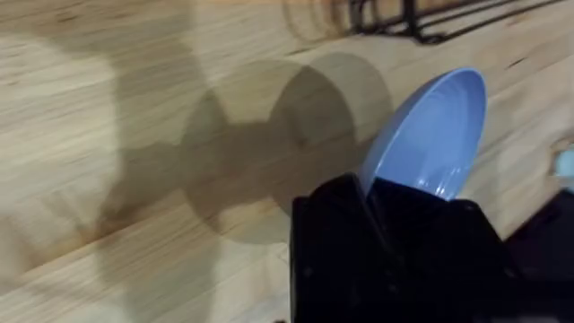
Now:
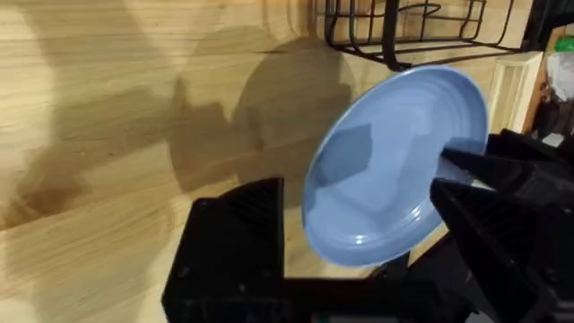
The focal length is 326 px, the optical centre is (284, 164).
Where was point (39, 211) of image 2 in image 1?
[116, 224]
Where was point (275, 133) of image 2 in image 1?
[315, 128]
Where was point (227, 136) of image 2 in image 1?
[268, 139]
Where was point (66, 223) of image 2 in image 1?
[139, 233]
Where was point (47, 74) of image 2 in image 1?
[106, 110]
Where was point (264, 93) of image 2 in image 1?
[298, 92]
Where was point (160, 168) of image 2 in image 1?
[210, 176]
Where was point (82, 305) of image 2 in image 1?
[163, 301]
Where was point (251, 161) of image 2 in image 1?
[295, 159]
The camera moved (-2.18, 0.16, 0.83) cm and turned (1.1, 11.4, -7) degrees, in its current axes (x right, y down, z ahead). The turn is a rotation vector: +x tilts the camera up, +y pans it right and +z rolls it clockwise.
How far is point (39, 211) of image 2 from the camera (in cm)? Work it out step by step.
Match in image 1: (116, 224)
Lens distortion: small
With the camera's turn undone = (116, 224) rotated by (-1.1, -11.4, 7) degrees = (15, 211)
Disparity in x = 15 − 39 = -24 px
Pixels from centre = 15 − 284 = -269 px
Depth = (focal length × move right − pixels from centre × move ahead) / disparity = (326 × (-2.18) − (-269) × 0.83) / (-24) = (-710.68 − (-223.27)) / (-24) = -487.41 / (-24) = 20.3 cm
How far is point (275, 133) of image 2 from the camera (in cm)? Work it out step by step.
Match in image 1: (315, 128)
Lens distortion: small
With the camera's turn undone = (315, 128) rotated by (-1.1, -11.4, 7) degrees = (254, 134)
Disparity in x = 254 − 275 = -21 px
Pixels from centre = 254 − 284 = -30 px
Depth = (focal length × move right − pixels from centre × move ahead) / disparity = (326 × (-2.18) − (-30) × 0.83) / (-21) = (-710.68 − (-24.9)) / (-21) = -685.78 / (-21) = 32.7 cm
